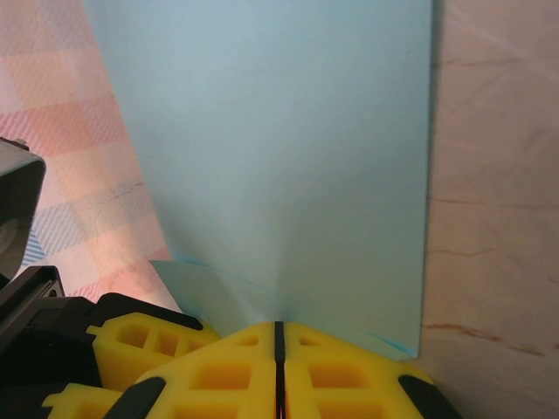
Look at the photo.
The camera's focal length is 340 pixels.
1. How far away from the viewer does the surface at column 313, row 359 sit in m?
0.069
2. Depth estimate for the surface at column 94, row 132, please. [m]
0.148
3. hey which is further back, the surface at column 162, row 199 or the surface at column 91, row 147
surface at column 91, row 147
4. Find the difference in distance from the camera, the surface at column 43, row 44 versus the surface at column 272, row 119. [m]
0.085
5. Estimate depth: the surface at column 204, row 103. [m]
0.080
